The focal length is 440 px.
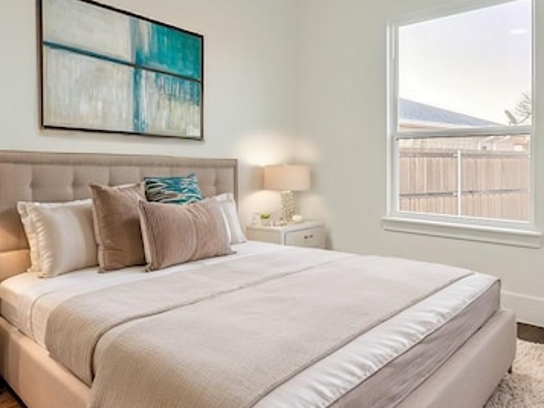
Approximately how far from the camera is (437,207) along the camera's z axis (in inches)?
141

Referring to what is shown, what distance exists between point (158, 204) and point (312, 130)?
6.97 ft

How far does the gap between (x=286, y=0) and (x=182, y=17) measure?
1.29m

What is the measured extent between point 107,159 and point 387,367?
2.28 meters

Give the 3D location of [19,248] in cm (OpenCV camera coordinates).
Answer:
(-139, 23, 269)

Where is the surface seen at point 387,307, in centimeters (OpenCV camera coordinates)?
(46, 40, 173)

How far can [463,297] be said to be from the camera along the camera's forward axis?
1.91m

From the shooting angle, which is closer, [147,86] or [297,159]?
[147,86]

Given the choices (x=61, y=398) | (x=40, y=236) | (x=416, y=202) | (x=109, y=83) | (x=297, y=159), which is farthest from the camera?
(x=297, y=159)

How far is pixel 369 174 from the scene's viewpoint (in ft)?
12.7

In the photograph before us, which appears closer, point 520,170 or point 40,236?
point 40,236

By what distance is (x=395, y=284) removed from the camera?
6.57 feet

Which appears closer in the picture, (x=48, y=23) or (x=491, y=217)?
(x=48, y=23)

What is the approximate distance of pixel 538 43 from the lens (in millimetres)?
2798

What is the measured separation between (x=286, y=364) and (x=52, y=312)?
1153 mm

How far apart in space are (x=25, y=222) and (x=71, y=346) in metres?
1.05

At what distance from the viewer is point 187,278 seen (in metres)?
2.22

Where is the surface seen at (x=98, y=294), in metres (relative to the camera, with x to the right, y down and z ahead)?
(-0.72, 0.37, 2.03)

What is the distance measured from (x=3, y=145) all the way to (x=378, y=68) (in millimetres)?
2808

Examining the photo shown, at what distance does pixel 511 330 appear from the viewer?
7.14ft

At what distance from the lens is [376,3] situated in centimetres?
367

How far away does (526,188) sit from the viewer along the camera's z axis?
300 cm

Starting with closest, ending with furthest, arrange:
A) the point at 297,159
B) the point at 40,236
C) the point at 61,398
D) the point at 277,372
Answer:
the point at 277,372 → the point at 61,398 → the point at 40,236 → the point at 297,159
